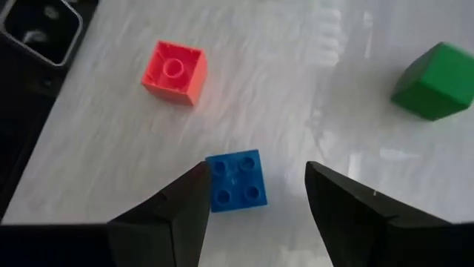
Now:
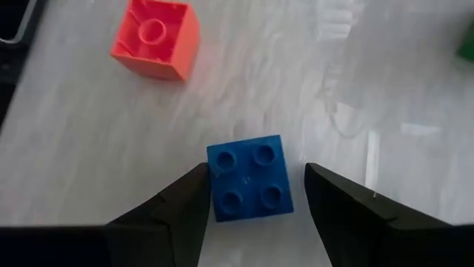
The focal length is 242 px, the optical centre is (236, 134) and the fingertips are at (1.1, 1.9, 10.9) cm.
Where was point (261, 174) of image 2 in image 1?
[245, 177]
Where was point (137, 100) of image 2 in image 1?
[154, 117]
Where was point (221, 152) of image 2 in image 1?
[216, 161]
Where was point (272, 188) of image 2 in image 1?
[253, 188]
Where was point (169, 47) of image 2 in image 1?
[185, 80]
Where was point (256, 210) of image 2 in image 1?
[241, 203]
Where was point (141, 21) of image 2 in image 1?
[165, 60]
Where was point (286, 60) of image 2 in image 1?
[271, 94]
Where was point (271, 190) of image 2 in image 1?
[252, 189]
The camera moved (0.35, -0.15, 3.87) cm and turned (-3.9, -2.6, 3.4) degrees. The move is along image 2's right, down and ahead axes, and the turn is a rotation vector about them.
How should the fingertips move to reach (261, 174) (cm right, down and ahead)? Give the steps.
Match in image 1: (245, 177)
Lens distortion: small
Without the rotation = (245, 177) rotated by (3.9, 2.6, -3.4) degrees = (258, 159)
Shift in y = 159 - 174 = -15 px
Pixels from centre = 159 - 134 = 25 px
Depth = (focal length * move down - pixels from centre * move ahead) / shift = (242 * (-0.15) - 25 * 3.87) / (-15) = (-36.3 - 96.75) / (-15) = -133.05 / (-15) = 8.9 cm
Right of the camera = (x - centre x) * depth / focal length = (261 - 236) * 8.9 / 242 = 0.9 cm
Down from the camera = (y - centre y) * depth / focal length = (174 - 134) * 8.9 / 242 = 1.5 cm
Offset = (right, down, depth) - fingertips = (0.9, 1.5, 8.9) - (1.1, 1.9, 10.9) = (-0.2, -0.4, -2.0) cm
Between the fingers? maybe
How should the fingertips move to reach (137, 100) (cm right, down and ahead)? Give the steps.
Match in image 1: (154, 117)
Lens distortion: small
Without the rotation = (154, 117) rotated by (3.9, 2.6, -3.4) degrees = (164, 105)
Shift in x = 164 - 137 = 27 px
Pixels from centre = 164 - 236 = -72 px
Depth = (focal length * move right - pixels from centre * move ahead) / shift = (242 * 0.35 - (-72) * 3.87) / 27 = (84.7 - (-278.64)) / 27 = 363.34 / 27 = 13.5 cm
Right of the camera = (x - centre x) * depth / focal length = (137 - 236) * 13.5 / 242 = -5.5 cm
Down from the camera = (y - centre y) * depth / focal length = (100 - 134) * 13.5 / 242 = -1.9 cm
Offset = (right, down, depth) - fingertips = (-5.5, -1.9, 13.5) - (1.1, 1.9, 10.9) = (-6.6, -3.8, 2.6) cm
Between the fingers? no
